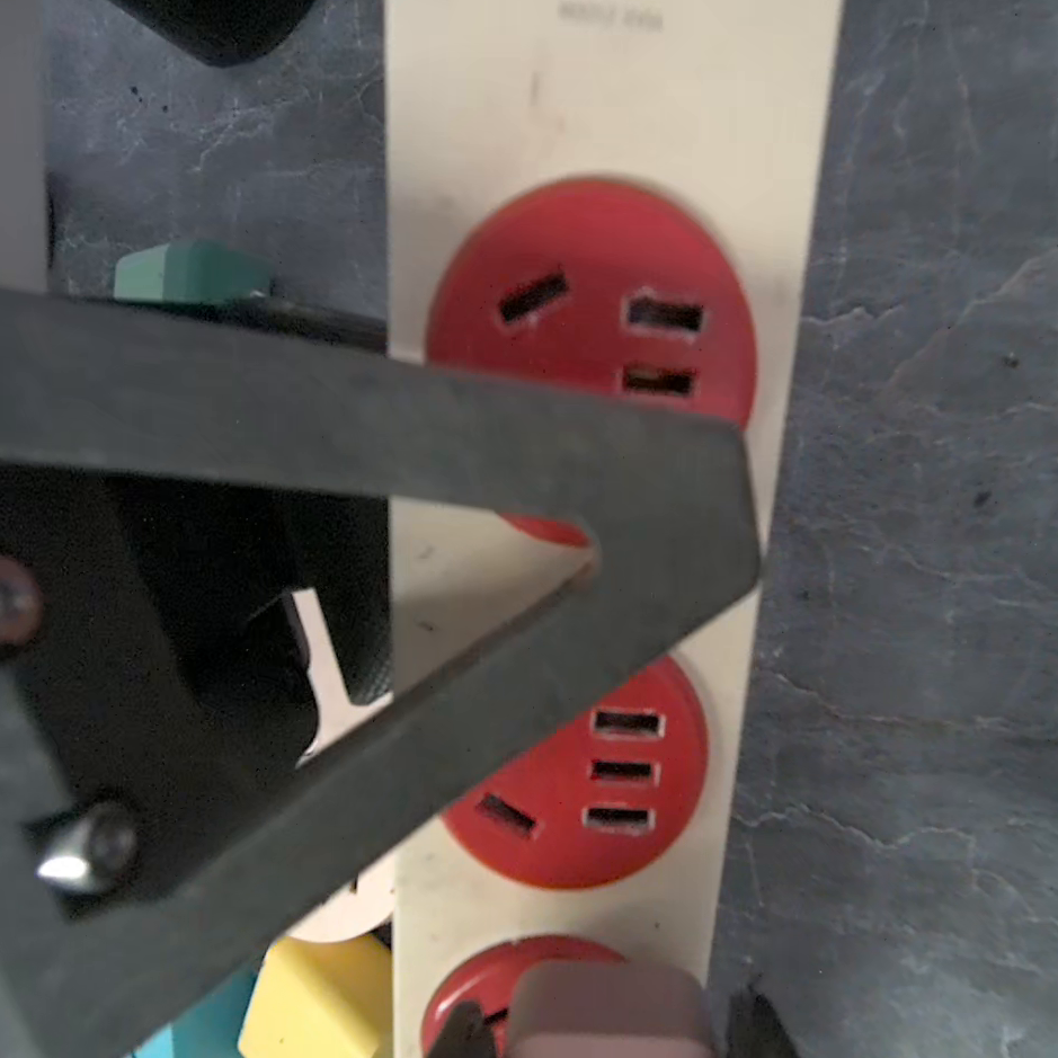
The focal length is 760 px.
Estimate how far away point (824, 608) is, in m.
0.158
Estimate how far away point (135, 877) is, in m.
0.065
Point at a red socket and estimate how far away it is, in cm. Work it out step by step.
Pixel: (588, 293)
Opposite edges: (453, 259), (751, 319)
Size in pixels = √((751 − 453)² + (319 − 259)²) = 304 px
Physical size ≈ 3.0 cm
Distance = focal length × physical size / size in pixels = 760 × 3.0 / 304 = 7.5 cm
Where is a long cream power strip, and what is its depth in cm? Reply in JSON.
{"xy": [641, 72], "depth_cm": 7.1}
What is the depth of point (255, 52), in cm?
24.3
